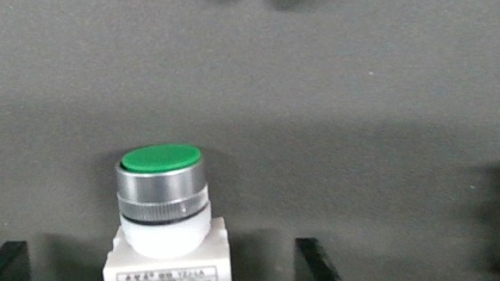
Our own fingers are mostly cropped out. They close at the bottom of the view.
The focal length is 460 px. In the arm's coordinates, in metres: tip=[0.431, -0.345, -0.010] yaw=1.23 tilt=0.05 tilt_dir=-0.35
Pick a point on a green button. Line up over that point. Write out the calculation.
Green button: pixel (162, 263)
Where the gripper would land: (163, 271)
Gap right in the picture ~ 0.002 m
Gap up in the picture ~ 0.018 m
Picture right, in the arm's axes = (cos(yaw), sin(yaw)) = (cos(1.23), sin(1.23)) = (0.334, 0.942)
Picture up, in the arm's axes = (-sin(yaw), cos(yaw)) = (-0.942, 0.334)
Move = gap right * picture right + gap up * picture up = 0.002 * (0.334, 0.942) + 0.018 * (-0.942, 0.334) = (-0.016, 0.008) m
Target = tip + move = (0.431, -0.345) + (-0.016, 0.008) = (0.415, -0.337) m
Distance to move = sqrt((-0.016)**2 + 0.008**2) = 0.018 m
Lined up before moving (within 0.02 m)? 0.018 < 0.02, so yes
